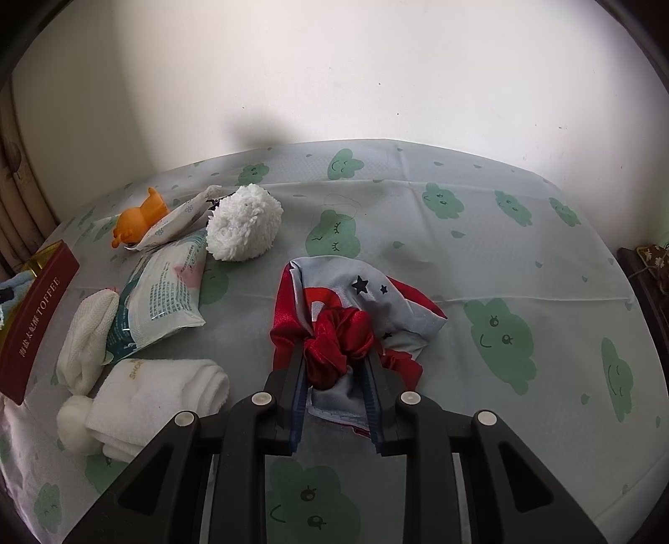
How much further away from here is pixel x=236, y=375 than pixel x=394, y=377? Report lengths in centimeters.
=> 4.5 centimetres
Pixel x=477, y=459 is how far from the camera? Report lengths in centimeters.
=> 5.0 centimetres
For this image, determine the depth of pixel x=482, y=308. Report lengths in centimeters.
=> 14.8 centimetres
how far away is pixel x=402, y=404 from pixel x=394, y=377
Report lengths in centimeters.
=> 1.7 centimetres
